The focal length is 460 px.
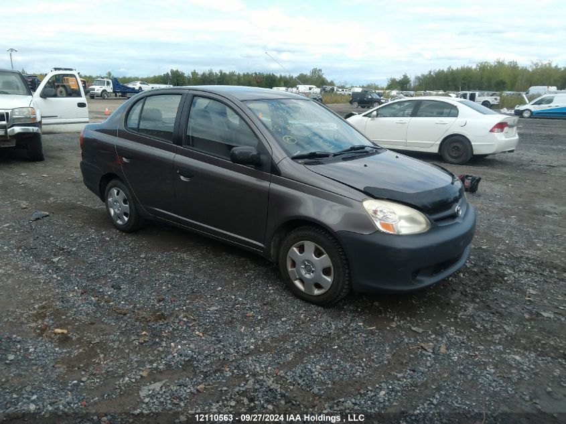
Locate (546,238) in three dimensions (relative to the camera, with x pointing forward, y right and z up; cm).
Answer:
(569, 324, -33)

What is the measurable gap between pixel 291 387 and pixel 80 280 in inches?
95.0

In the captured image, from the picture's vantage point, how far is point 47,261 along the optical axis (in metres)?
4.68

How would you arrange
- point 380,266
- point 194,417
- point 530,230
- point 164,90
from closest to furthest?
point 194,417
point 380,266
point 164,90
point 530,230

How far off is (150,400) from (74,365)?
2.19 ft

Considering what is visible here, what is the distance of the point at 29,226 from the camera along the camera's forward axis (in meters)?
5.77

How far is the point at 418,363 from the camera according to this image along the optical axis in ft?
10.3

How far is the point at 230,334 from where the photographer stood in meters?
3.43

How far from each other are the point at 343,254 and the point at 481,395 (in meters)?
1.33

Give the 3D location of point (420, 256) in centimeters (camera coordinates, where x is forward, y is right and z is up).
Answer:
(346, 102, -33)

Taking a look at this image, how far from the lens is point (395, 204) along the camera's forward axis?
3551mm

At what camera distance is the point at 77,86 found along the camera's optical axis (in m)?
11.9

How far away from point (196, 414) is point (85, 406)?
0.65 meters

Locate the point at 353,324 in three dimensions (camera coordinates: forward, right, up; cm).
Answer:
(360, 55, -87)

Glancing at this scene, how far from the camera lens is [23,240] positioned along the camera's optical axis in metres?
5.28

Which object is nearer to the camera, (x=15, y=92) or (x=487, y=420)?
(x=487, y=420)

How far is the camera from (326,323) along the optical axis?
3.60 meters

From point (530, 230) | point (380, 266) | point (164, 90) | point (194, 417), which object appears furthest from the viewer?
point (530, 230)

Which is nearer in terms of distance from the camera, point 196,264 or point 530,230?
point 196,264

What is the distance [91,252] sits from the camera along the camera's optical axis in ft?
16.2

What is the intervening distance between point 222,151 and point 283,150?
0.65 meters

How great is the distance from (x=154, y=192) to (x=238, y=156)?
143 cm

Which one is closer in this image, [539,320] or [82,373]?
[82,373]
